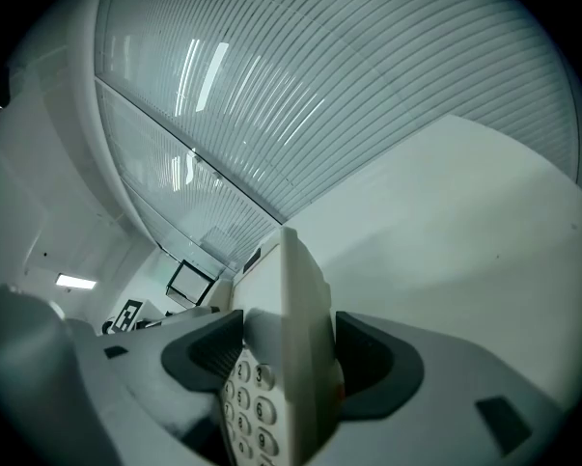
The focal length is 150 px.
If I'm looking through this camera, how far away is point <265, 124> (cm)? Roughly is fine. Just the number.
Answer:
36
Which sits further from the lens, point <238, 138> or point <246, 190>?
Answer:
point <246, 190>
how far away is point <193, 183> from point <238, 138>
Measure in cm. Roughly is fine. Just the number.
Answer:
41
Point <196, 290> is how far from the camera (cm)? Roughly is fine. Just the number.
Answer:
158
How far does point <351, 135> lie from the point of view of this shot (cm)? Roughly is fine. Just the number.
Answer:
30
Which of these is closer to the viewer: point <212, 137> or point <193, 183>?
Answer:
point <212, 137>
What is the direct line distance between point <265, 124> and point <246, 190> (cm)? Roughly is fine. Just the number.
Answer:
27
